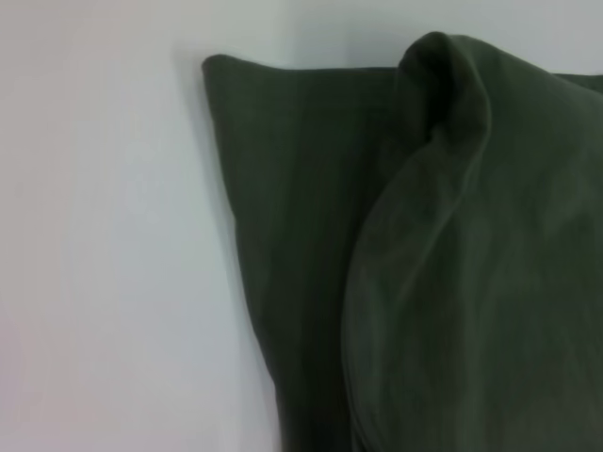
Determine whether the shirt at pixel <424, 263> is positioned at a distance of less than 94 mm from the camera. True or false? False.
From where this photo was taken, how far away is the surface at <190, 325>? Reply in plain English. Roughly 207 mm from the viewpoint.
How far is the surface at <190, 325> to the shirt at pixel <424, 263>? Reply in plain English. About 92 mm apart.
